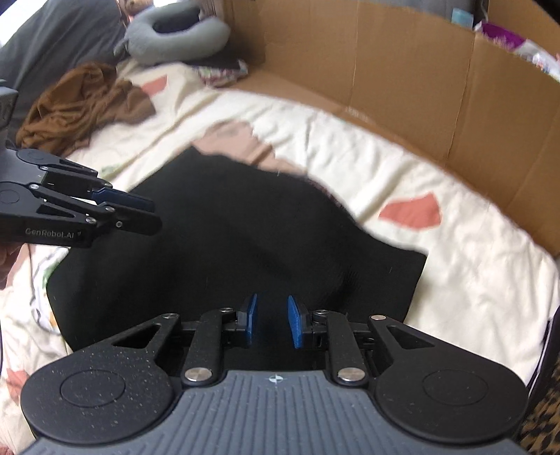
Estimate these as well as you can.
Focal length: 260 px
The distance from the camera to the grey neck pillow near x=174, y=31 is 452 millimeters.
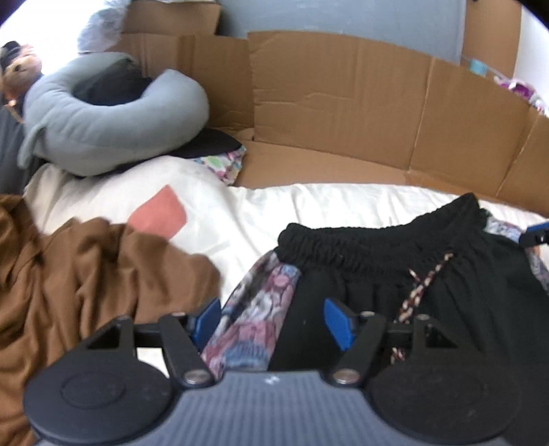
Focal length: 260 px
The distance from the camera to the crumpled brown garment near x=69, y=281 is 139 millimeters.
